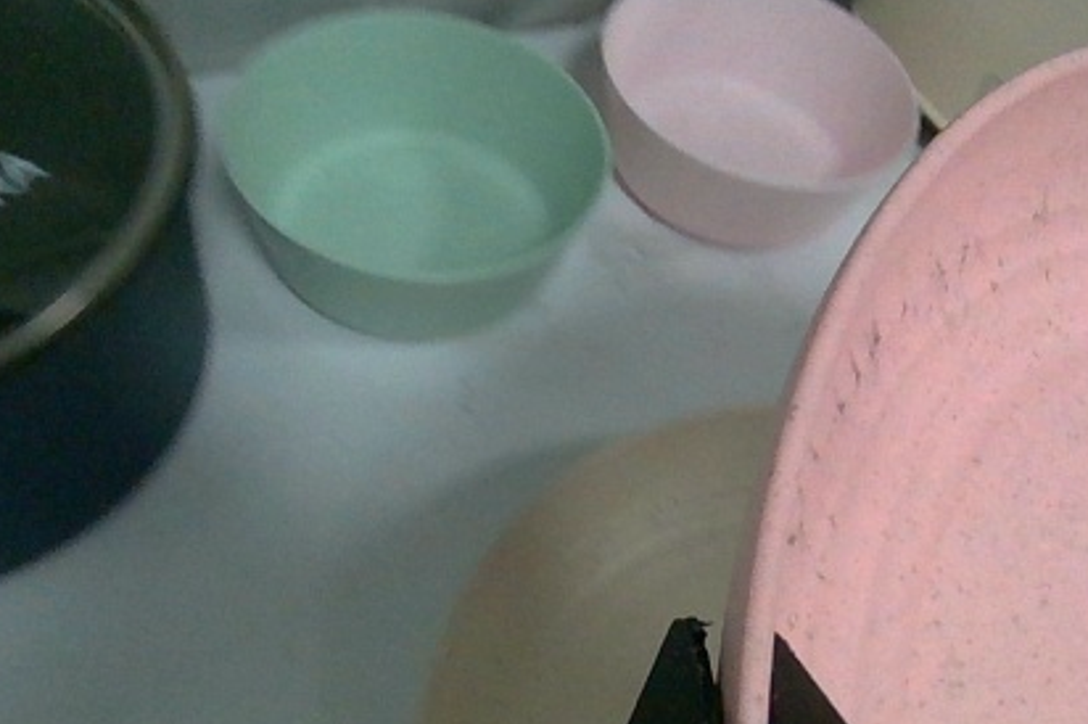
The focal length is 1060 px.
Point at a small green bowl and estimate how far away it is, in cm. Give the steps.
Location: (415, 167)
Edges: (246, 64), (554, 264)
Size in the image = √((554 − 246)² + (264 − 64)²) = 367 px
Real size ≈ 11.7 cm
Depth = focal length × real size / size in the image = 1060 × 11.7 / 367 = 33.8 cm
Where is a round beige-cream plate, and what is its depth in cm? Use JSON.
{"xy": [582, 685], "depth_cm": 26.8}
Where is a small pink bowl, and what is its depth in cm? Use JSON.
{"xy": [756, 107], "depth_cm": 43.6}
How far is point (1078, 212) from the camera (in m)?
0.15
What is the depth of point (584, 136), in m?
0.35
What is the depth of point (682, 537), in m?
0.29
